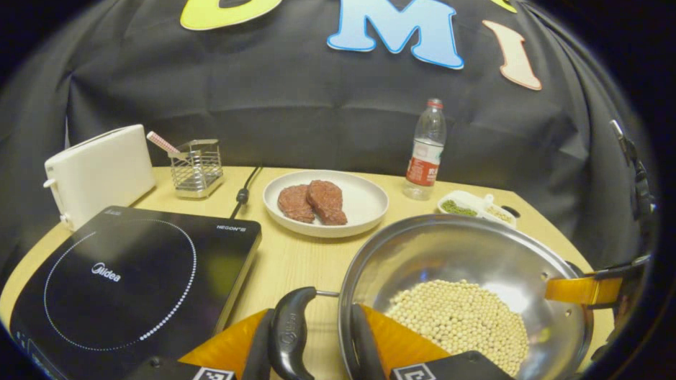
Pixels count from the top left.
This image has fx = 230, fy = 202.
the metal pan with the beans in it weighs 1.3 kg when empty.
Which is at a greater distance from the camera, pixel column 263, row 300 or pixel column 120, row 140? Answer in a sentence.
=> The more distant is pixel column 120, row 140.
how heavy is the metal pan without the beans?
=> 1.3 kg
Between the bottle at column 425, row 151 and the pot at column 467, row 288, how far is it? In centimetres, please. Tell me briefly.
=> Around 30.2 cm.
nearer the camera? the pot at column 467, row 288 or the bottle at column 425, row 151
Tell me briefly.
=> Going with the pot.
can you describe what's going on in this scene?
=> a light wooden table is set up like a small kitchen in front of a dark cloth backdrop with colourful letters on it. there's an induction cooktop, a toaster, a small wire basket, a plate with two brown patties, a plastic bottle and a metal pan full of pale round beans. orange and black gripper fingers show at the bottom and right edges.
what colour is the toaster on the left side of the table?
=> white or off-white
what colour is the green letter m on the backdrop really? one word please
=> blue
